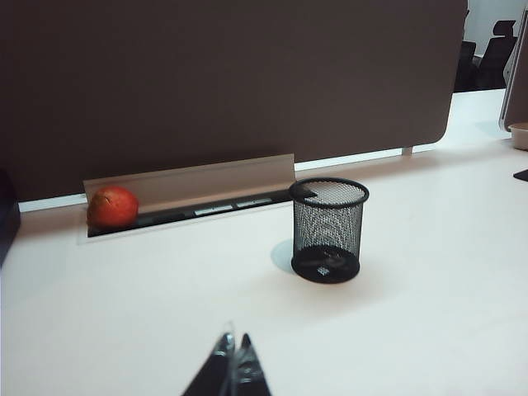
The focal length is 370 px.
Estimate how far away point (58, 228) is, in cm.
56.9
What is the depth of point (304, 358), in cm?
32.7
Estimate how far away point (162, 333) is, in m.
0.358
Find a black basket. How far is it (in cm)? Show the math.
Position in the image: (322, 237)
Edges: (329, 178), (329, 283)
Apparent size = 283 - 178 = 105 px
Real size: about 12.7 cm
Depth = focal length * real size / apparent size = 370 * 12.7 / 105 = 44.8 cm
